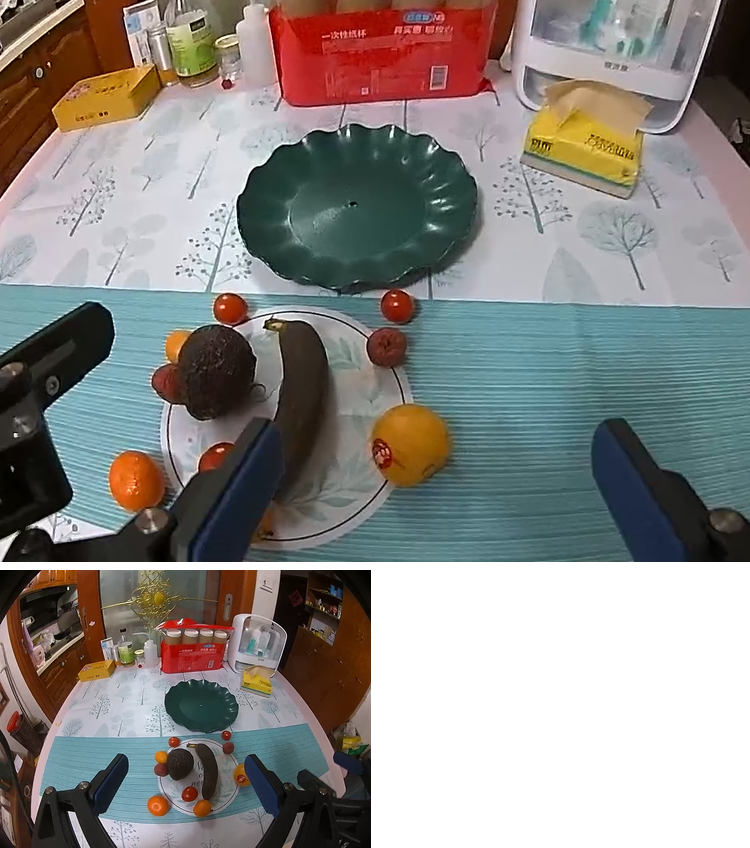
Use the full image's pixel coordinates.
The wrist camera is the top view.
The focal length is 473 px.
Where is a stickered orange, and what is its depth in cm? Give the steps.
Location: (411, 445)
Edge pixels: (376, 467), (442, 418)
Span in the image = sqrt((442 - 376)**2 + (467 - 418)**2) = 82 px
Actual span ~ 5.4 cm
Distance from the camera = focal length * actual span / span in the image = 473 * 5.4 / 82 = 31.1 cm
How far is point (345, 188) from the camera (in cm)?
48.7
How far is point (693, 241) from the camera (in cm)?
48.1
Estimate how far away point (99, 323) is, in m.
0.115
